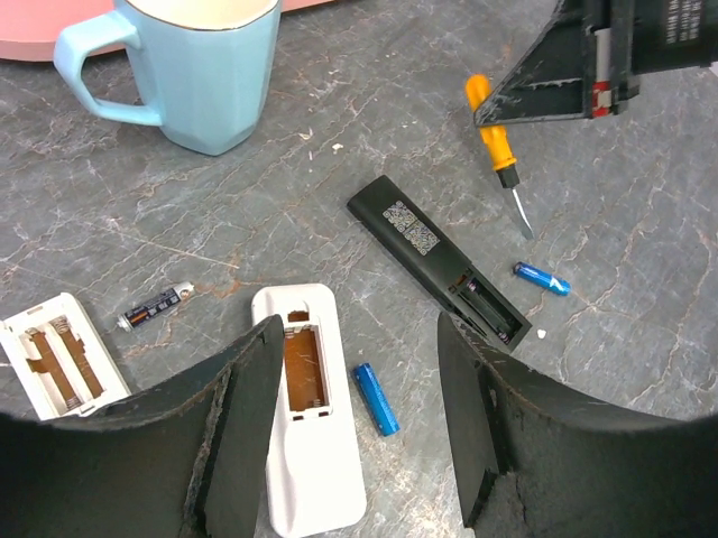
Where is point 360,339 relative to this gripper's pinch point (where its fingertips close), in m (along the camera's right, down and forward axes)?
(-0.001, 0.024, 0.127)

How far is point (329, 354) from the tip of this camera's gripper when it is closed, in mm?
102

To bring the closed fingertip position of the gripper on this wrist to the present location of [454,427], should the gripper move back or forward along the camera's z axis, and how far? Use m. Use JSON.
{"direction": "back", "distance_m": 0.028}

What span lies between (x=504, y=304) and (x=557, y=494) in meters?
0.249

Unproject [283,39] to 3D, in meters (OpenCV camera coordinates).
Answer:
(-0.068, -0.189, 0.358)

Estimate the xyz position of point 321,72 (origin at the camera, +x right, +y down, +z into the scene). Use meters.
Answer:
(-0.036, -0.161, 0.355)

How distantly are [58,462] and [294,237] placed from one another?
250 mm

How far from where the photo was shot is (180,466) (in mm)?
66

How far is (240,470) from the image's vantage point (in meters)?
0.100

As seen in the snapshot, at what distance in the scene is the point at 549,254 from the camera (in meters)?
0.346

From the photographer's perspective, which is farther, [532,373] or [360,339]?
[360,339]

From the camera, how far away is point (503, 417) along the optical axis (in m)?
0.082

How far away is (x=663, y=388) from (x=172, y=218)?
1.206 ft

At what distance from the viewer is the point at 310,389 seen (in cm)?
24.1

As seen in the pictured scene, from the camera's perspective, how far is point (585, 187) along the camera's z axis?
38.7cm

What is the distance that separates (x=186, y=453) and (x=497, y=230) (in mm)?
307

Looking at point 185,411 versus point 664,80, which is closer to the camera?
point 185,411

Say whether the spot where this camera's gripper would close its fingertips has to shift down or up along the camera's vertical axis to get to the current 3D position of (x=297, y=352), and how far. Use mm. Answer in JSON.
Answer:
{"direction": "down", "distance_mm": 27}

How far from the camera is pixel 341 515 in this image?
0.718 feet

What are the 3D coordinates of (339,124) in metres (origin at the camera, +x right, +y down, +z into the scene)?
(-0.021, -0.112, 0.339)

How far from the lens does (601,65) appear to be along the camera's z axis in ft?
0.846

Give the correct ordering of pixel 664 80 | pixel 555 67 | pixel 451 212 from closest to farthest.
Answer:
pixel 555 67 → pixel 451 212 → pixel 664 80

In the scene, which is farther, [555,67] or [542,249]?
[542,249]

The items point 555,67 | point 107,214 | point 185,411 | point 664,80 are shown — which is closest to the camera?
point 185,411

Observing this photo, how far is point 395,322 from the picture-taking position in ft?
0.942

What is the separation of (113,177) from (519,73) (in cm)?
27.6

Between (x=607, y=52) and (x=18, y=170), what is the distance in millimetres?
354
